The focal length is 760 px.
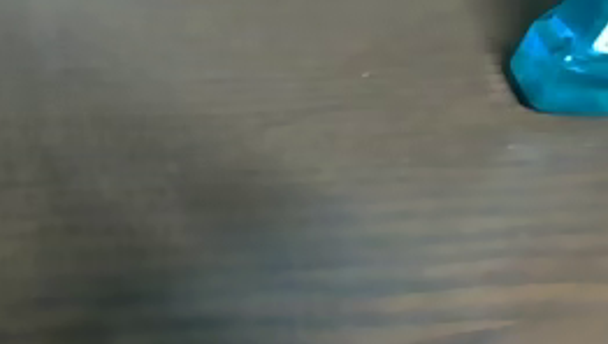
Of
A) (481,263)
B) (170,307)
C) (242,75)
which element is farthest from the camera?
(242,75)

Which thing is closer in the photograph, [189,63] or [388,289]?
[388,289]

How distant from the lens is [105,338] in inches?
8.17

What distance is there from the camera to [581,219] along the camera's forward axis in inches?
9.86

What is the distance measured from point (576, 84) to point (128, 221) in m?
0.153

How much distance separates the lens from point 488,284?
9.18 inches

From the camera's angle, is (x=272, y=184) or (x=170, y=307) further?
(x=272, y=184)

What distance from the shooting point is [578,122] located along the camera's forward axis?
0.893 ft

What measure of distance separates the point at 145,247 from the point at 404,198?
82 millimetres

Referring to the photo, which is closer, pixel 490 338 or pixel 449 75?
pixel 490 338

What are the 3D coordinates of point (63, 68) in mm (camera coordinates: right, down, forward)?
(-78, -34, 248)

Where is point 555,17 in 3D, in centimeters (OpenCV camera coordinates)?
(8.6, -5.3, 25.1)

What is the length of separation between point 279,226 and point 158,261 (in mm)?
37

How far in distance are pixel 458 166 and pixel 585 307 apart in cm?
5.9

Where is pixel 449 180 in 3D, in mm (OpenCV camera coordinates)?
(48, 2, 250)

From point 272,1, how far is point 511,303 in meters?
0.135

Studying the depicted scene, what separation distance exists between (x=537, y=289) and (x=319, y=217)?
71 mm

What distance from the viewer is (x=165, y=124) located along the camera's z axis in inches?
9.57

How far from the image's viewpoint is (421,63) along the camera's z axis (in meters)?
0.273

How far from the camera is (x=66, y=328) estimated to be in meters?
0.207

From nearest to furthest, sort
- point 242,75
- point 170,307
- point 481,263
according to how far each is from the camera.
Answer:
point 170,307, point 481,263, point 242,75

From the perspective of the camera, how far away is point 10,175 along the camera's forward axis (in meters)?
0.226

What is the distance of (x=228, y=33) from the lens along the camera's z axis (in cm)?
26.6
